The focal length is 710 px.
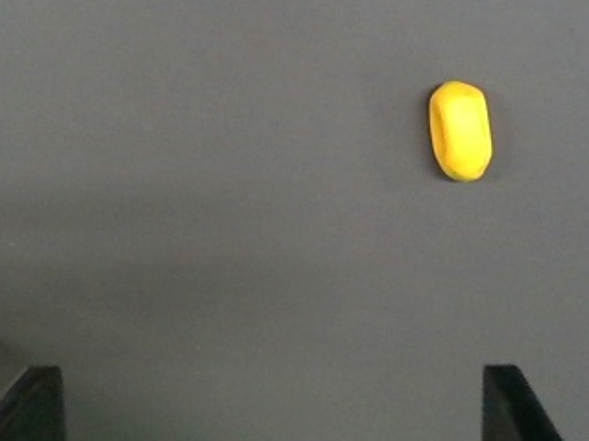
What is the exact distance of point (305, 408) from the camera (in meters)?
0.68

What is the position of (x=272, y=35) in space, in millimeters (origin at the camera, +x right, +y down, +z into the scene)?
(-18, -152, 572)

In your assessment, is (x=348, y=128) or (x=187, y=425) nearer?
(x=348, y=128)

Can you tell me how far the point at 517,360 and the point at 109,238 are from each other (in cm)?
38.3

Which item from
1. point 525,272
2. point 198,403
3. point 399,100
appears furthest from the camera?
point 198,403

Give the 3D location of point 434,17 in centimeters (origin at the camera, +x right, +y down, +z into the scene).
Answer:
(11.5, -16.6, 56.4)

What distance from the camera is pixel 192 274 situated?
25.23 inches

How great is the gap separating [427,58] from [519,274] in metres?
0.21

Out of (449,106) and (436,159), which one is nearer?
(449,106)

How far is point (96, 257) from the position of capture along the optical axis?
63.7 centimetres

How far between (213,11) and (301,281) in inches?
9.68

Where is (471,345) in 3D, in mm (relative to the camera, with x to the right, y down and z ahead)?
(161, 112, 659)

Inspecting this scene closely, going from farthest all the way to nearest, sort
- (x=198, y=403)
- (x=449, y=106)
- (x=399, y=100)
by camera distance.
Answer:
(x=198, y=403) → (x=399, y=100) → (x=449, y=106)

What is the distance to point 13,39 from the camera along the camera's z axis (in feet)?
1.89

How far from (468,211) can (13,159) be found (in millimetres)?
393

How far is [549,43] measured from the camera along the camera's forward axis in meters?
0.57

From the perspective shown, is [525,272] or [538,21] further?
[525,272]

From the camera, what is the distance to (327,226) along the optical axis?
2.046ft

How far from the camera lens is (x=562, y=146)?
0.60 metres

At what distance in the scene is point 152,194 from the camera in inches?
24.32

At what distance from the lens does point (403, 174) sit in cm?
60.8

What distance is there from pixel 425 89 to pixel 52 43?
1.021 ft

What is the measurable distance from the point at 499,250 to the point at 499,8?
0.21 metres
